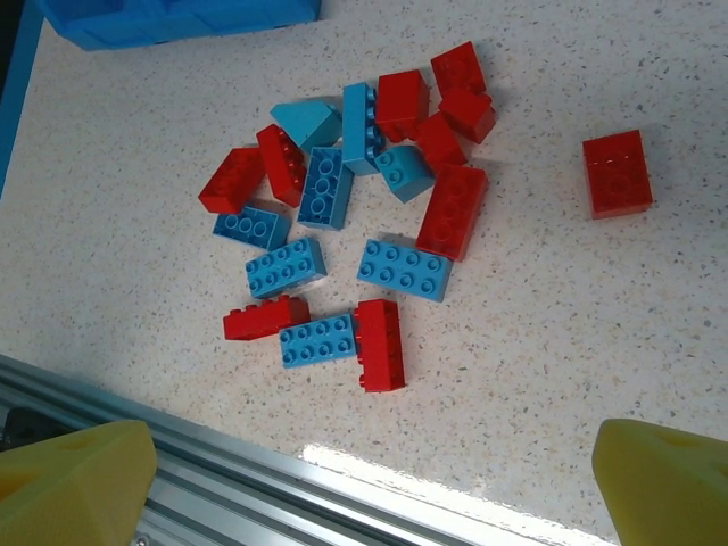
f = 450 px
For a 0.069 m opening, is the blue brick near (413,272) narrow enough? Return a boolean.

true

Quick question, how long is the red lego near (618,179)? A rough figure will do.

~0.05 m

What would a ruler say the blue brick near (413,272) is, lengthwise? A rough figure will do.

~0.07 m

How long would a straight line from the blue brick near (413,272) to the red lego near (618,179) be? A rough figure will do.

~0.14 m

